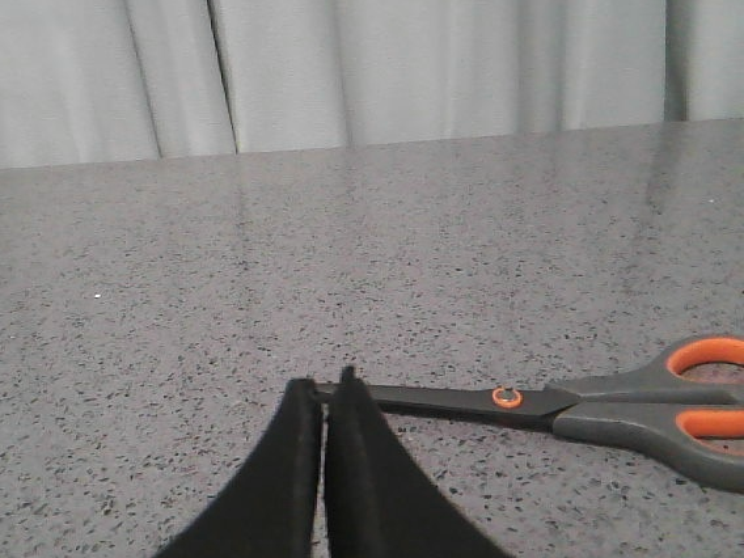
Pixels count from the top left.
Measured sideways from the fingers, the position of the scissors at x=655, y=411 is one hundred fifteen millimetres to the right.
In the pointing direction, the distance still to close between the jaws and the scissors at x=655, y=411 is ninety-one millimetres.
